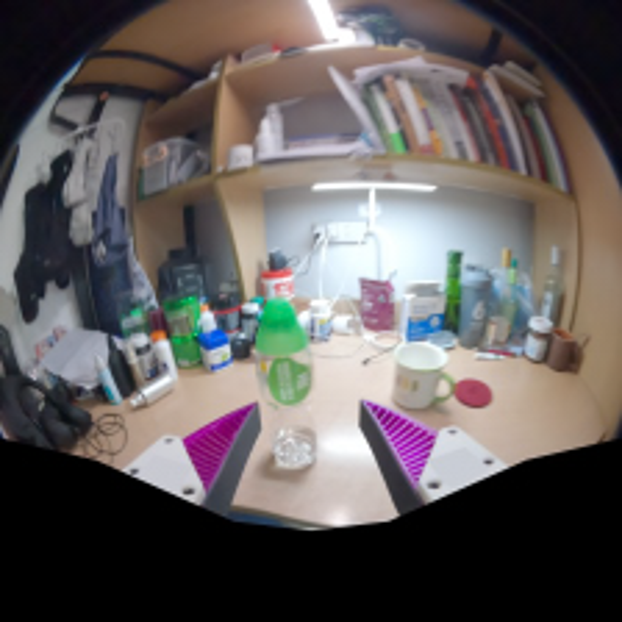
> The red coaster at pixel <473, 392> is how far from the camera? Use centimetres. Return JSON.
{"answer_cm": 37.9}
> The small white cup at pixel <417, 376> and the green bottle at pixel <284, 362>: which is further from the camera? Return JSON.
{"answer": "small white cup"}
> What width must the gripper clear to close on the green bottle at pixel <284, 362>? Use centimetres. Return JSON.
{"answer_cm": 5.4}
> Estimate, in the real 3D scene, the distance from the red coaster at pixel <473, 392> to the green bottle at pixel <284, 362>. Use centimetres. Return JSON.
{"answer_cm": 39.5}
